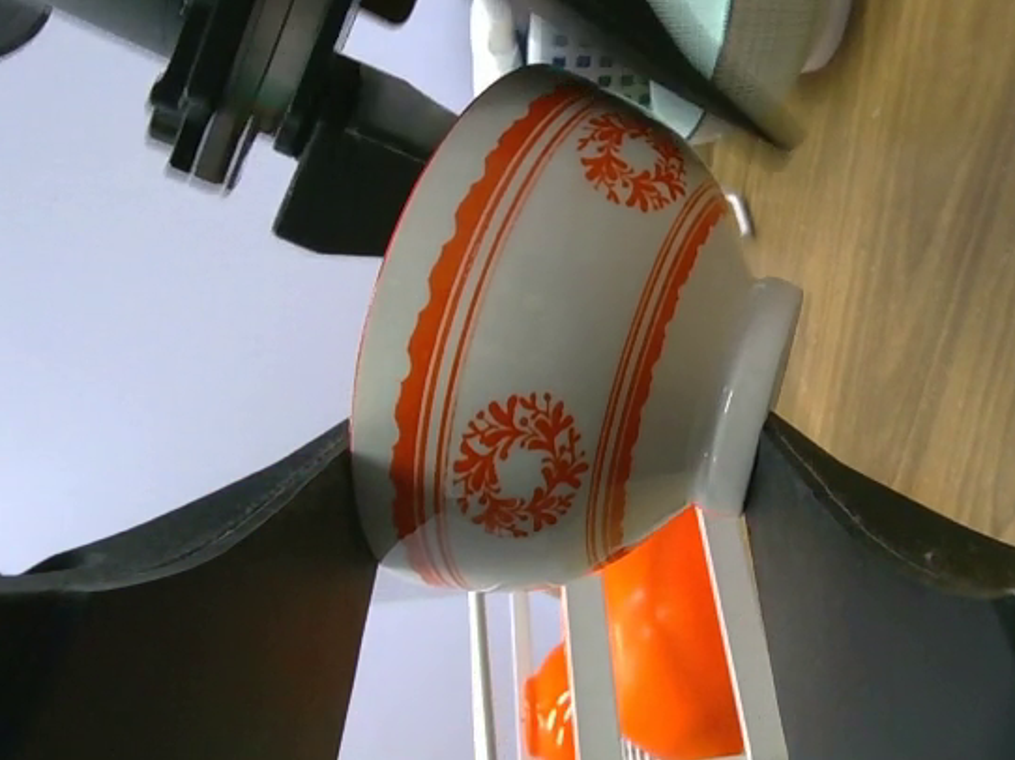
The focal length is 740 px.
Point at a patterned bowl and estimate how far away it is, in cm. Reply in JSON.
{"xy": [575, 345], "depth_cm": 10.9}
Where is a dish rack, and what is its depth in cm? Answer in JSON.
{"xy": [590, 729], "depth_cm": 23.0}
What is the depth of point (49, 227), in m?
0.632
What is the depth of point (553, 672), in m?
0.519
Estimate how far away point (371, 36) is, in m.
0.619
